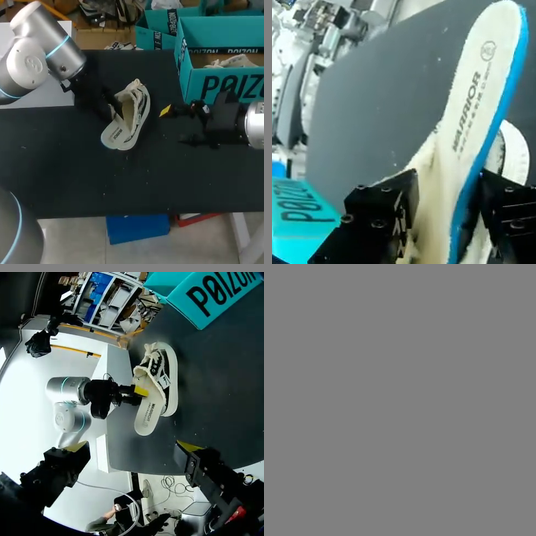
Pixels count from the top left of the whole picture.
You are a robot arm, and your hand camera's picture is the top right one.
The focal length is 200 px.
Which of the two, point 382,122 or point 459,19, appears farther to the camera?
point 382,122

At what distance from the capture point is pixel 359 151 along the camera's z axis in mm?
343

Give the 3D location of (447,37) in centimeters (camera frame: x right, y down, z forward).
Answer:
(5.2, -11.9, 23.0)

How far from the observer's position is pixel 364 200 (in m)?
0.085

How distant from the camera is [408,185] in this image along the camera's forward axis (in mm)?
101

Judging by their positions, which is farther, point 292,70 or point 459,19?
point 292,70

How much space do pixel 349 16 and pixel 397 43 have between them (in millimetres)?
2135

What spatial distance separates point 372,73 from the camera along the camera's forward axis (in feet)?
1.180

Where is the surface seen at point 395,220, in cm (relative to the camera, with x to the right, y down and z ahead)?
(-0.5, 3.7, 7.8)

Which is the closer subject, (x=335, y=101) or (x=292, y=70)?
(x=335, y=101)

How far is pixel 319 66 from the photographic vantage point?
4.026 ft

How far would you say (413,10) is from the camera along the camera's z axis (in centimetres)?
158.5

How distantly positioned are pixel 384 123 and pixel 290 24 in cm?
359.1

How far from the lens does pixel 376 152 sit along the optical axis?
305mm

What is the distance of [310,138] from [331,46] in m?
2.578

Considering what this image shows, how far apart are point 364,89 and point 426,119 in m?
0.181

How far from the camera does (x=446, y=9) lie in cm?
24.1
